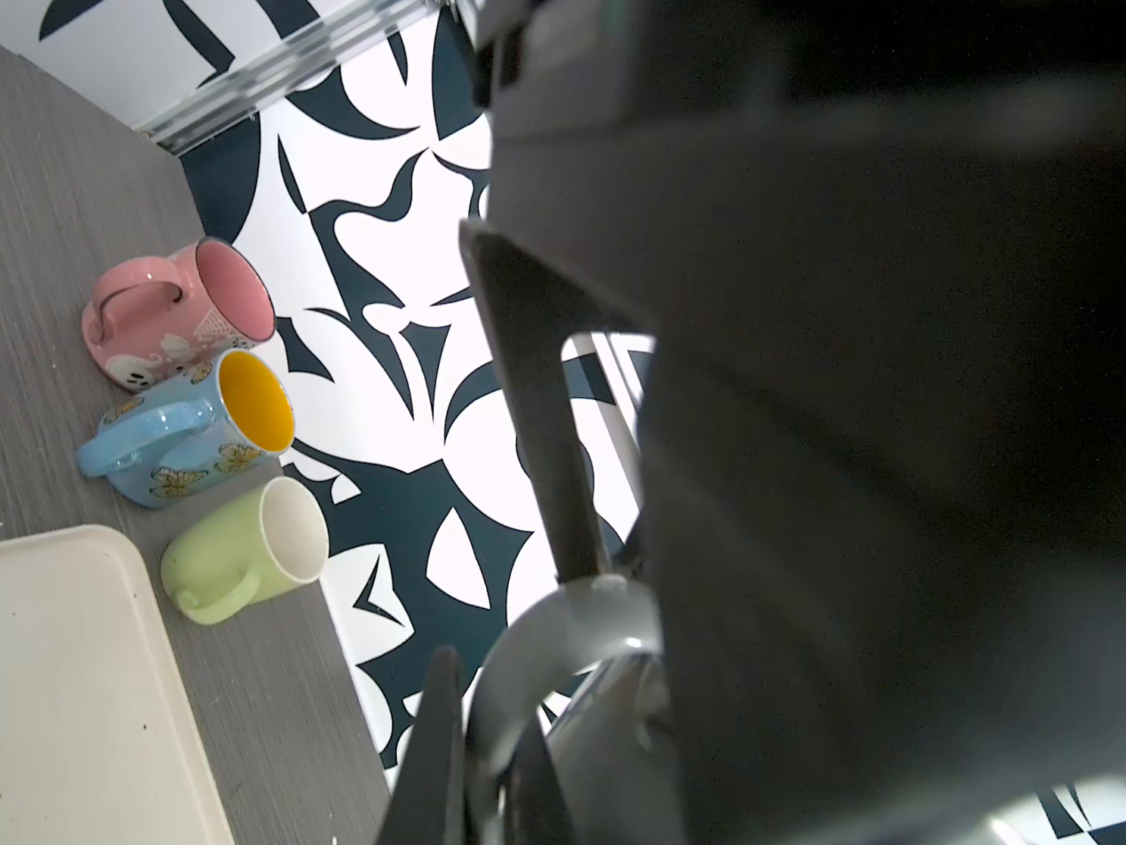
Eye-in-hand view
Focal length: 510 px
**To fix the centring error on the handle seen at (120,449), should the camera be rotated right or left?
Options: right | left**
left

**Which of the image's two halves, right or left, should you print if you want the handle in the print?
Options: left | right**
left

